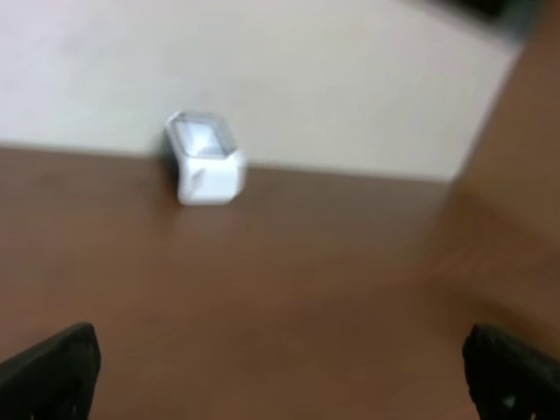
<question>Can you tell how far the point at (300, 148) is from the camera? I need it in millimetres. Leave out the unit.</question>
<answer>748</answer>
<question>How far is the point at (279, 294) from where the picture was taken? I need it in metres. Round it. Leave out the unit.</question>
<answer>0.41</answer>
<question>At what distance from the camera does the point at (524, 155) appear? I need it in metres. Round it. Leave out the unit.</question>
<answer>0.92</answer>
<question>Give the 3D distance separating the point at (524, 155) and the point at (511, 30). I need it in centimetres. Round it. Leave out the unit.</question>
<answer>29</answer>
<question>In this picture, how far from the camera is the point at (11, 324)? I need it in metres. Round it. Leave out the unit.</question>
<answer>0.28</answer>
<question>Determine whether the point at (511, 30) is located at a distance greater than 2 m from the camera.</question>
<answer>no</answer>
